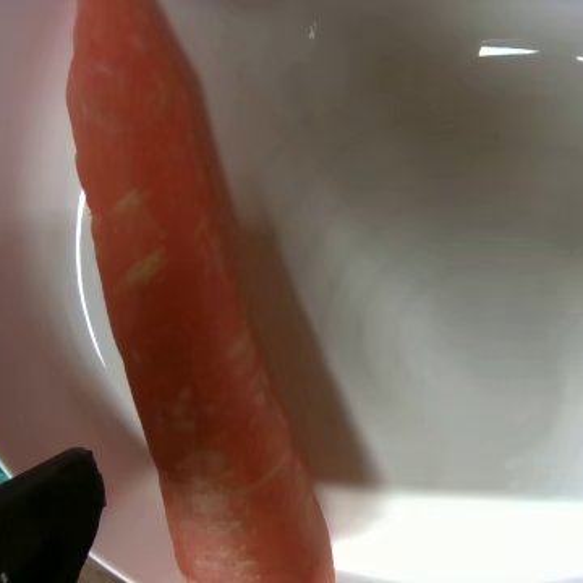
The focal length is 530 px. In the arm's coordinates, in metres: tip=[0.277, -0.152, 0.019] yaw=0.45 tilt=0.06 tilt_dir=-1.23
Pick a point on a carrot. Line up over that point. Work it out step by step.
Carrot: at (243, 510)
Where the gripper would land: (347, 402)
Error right in the picture ≈ -0.019 m
Error up in the picture ≈ -0.004 m
Picture right, in the arm's axes = (cos(yaw), sin(yaw)) = (cos(0.45), sin(0.45)) = (0.900, 0.435)
Picture up, in the arm's axes = (-sin(yaw), cos(yaw)) = (-0.435, 0.900)
Move = error right × picture right + error up × picture up = -0.019 × (0.900, 0.435) + (-0.004) × (-0.435, 0.900) = (-0.015, -0.012) m
Goal = tip + move = (0.277, -0.152) + (-0.015, -0.012) = (0.262, -0.164) m
Length of the move = √((-0.015)² + (-0.012)²) = 0.019 m
Already lined up (within 0.02 m)? 0.019 < 0.02, so yes
